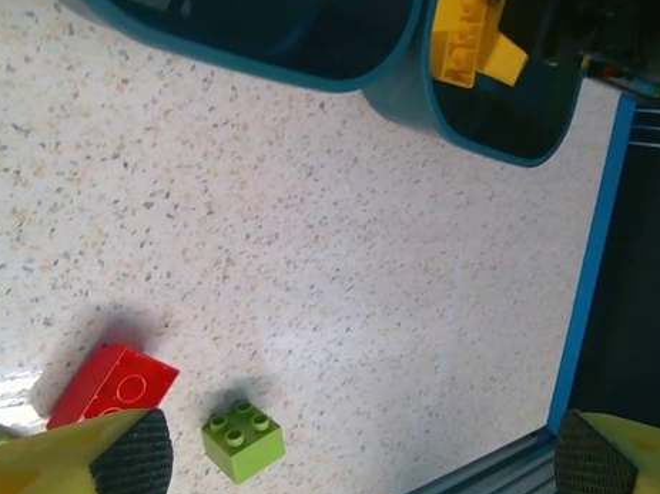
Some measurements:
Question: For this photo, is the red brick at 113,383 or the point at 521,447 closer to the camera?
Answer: the red brick at 113,383

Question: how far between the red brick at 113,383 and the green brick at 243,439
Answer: 7.8 cm

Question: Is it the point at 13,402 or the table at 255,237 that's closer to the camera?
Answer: the point at 13,402

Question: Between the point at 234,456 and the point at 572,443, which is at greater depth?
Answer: the point at 234,456

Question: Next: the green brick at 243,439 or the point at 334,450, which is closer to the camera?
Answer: the green brick at 243,439

